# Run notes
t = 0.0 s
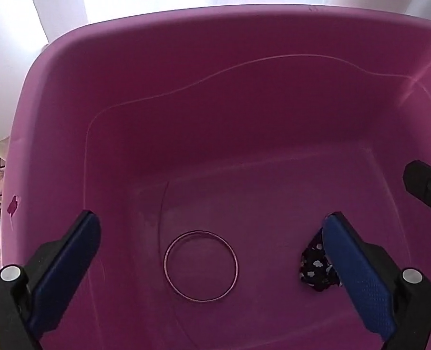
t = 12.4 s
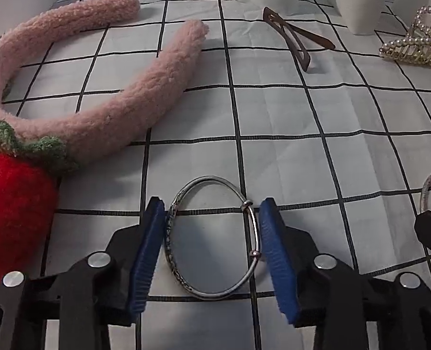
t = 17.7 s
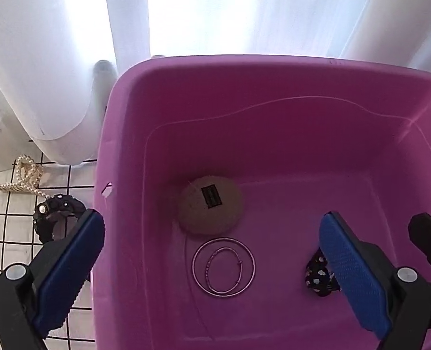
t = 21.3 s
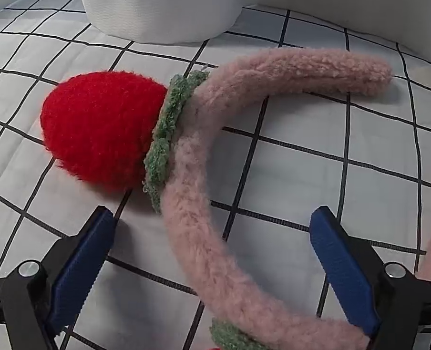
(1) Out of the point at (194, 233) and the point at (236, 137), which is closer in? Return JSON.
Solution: {"result": "point at (194, 233)"}
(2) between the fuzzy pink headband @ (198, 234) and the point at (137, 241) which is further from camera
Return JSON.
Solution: {"result": "point at (137, 241)"}
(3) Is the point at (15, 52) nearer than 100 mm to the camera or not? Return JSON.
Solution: {"result": false}
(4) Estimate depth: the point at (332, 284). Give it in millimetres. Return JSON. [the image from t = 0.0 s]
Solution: {"result_mm": 272}
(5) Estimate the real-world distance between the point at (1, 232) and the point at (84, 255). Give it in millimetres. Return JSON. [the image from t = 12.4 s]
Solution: {"result_mm": 39}
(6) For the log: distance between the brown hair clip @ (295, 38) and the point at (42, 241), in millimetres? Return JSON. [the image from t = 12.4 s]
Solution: {"result_mm": 209}
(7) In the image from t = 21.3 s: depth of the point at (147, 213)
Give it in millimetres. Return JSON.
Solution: {"result_mm": 125}
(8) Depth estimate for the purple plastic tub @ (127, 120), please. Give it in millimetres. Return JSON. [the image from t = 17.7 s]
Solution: {"result_mm": 193}
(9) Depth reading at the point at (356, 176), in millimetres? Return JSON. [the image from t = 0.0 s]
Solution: {"result_mm": 331}
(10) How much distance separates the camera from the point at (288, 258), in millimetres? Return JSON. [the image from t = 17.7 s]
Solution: {"result_mm": 340}
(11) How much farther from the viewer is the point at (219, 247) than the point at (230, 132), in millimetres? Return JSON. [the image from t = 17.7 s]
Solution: {"result_mm": 50}
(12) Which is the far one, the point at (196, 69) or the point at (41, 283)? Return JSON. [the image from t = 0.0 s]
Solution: {"result": "point at (196, 69)"}
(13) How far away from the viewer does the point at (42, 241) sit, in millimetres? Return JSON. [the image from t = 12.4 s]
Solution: {"result_mm": 120}
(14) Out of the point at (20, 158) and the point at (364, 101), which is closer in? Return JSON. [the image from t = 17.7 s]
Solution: {"result": "point at (364, 101)"}
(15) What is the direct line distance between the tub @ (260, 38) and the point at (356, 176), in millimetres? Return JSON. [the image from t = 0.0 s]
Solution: {"result_mm": 226}
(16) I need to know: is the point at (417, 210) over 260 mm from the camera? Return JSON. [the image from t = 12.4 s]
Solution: {"result": false}
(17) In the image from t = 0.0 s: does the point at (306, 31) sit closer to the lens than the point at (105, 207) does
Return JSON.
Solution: {"result": true}
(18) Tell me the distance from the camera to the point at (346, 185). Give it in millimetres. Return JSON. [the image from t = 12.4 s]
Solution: {"result_mm": 139}
